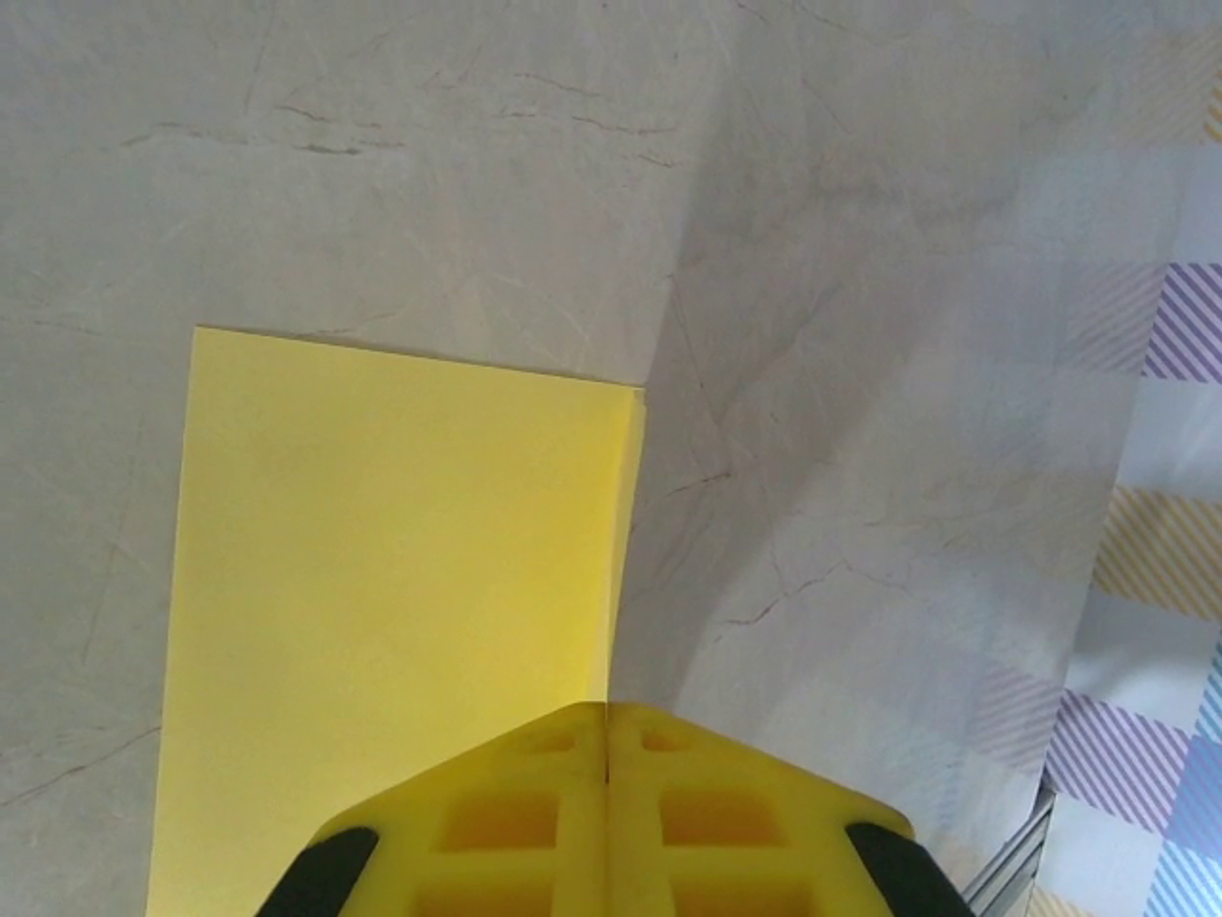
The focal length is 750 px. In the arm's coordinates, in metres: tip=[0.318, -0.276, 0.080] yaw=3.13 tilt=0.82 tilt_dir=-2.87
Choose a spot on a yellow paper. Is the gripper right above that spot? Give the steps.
Yellow paper: pixel (405, 524)
Where the gripper would land: (368, 607)
Offset right in the picture ≈ 0.009 m
Offset up in the picture ≈ 0.013 m
Picture right, in the arm's axes = (cos(yaw), sin(yaw)) = (cos(3.13), sin(3.13)) = (-1.000, 0.012)
Picture up, in the arm's axes = (-sin(yaw), cos(yaw)) = (-0.012, -1.000)
Move = offset right × picture right + offset up × picture up = 0.009 × (-1.000, 0.012) + 0.013 × (-0.012, -1.000) = (-0.009, -0.013) m
New position = tip + move = (0.318, -0.276) + (-0.009, -0.013) = (0.309, -0.289) m
Distance to move = √((-0.009)² + (-0.013)²) = 0.016 m
Lined up (within 0.02 m)? 0.016 < 0.02, so yes
